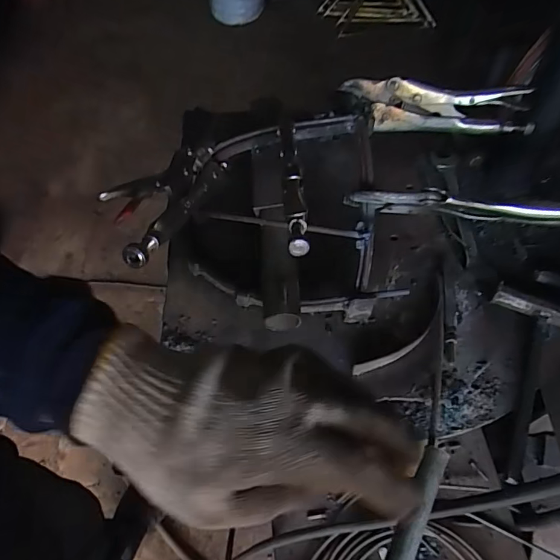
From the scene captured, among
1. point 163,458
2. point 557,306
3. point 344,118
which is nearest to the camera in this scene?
point 163,458

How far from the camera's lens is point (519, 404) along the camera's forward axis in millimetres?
402

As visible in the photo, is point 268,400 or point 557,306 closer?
point 268,400

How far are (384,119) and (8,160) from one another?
1706 mm

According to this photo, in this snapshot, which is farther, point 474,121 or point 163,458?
point 474,121

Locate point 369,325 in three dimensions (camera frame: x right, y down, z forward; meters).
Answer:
(0.083, 0.042, 0.420)

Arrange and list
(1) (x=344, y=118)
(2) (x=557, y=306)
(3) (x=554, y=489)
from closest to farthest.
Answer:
(3) (x=554, y=489) → (1) (x=344, y=118) → (2) (x=557, y=306)

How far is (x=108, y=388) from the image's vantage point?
8.83 inches

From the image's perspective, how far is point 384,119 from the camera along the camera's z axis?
0.432 m

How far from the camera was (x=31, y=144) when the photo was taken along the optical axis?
1683 millimetres

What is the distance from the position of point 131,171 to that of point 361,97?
152.9cm

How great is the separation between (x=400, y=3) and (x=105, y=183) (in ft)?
6.020

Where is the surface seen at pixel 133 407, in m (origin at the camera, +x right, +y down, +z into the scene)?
(-0.072, 0.063, 0.223)

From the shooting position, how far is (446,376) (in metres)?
0.389

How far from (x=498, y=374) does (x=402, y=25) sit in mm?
2539

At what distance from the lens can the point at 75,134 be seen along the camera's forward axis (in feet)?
5.799

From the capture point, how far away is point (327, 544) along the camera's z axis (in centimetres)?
58.2

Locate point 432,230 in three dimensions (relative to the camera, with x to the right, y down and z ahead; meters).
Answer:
(0.164, -0.053, 0.487)

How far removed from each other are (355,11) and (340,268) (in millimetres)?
2510

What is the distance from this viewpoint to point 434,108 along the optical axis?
42.2 centimetres

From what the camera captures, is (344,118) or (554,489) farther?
(344,118)

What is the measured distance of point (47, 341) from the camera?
0.230m

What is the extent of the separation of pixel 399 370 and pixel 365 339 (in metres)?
0.039
